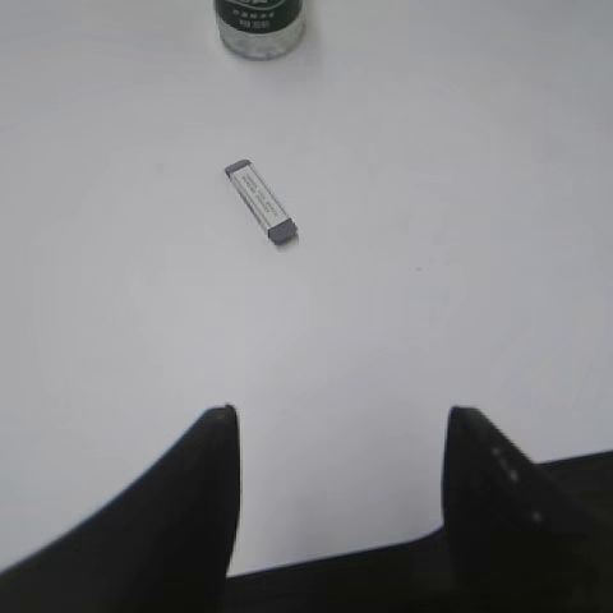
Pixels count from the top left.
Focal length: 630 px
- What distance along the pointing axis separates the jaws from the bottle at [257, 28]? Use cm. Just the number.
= 33.2
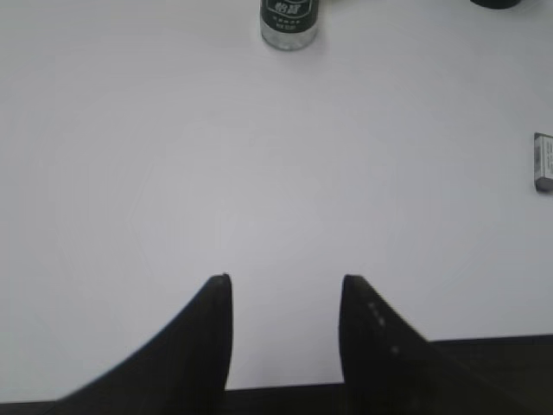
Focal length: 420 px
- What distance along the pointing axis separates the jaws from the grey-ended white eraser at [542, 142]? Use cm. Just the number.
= 27.8
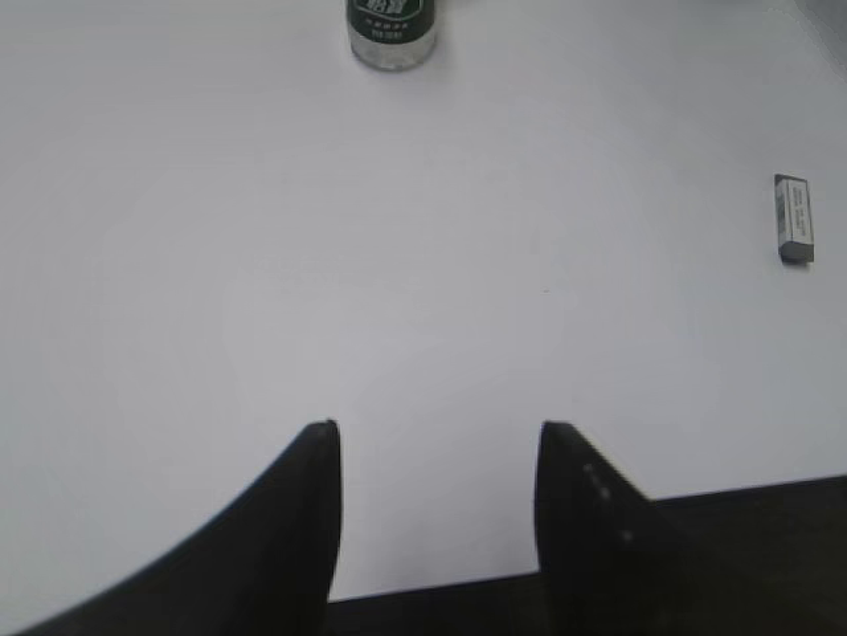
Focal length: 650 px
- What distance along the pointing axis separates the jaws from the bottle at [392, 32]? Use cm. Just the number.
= 33.3
